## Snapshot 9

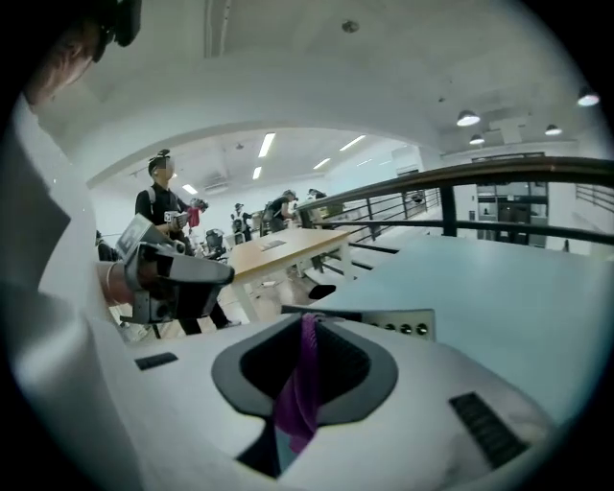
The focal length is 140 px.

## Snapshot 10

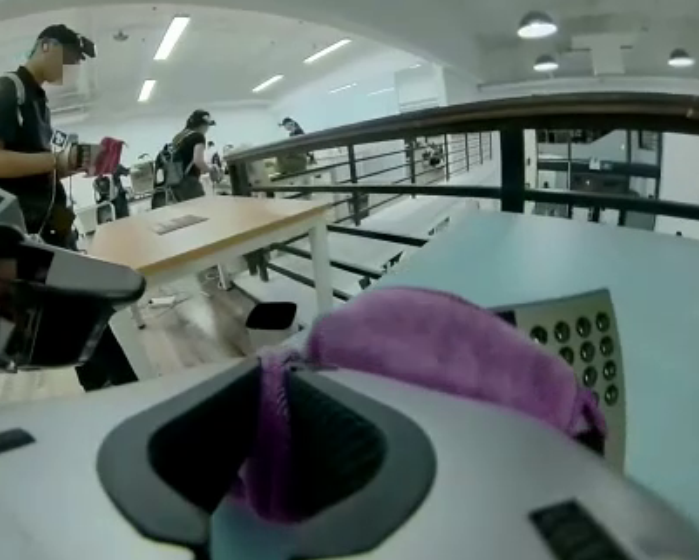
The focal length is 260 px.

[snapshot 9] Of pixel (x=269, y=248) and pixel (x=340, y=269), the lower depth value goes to pixel (x=269, y=248).
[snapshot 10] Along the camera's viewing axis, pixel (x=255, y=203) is 1.08 metres out.
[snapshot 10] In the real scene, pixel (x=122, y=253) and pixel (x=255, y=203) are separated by 0.62 metres, point to point.
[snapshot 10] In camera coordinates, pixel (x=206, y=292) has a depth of 1.90 metres.
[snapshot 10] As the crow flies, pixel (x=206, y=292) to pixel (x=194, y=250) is 1.49 metres.
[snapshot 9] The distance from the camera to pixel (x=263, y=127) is 1.56 metres.
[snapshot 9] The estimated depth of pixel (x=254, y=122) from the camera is 1.40 metres.
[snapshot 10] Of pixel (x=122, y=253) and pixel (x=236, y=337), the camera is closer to pixel (x=122, y=253).
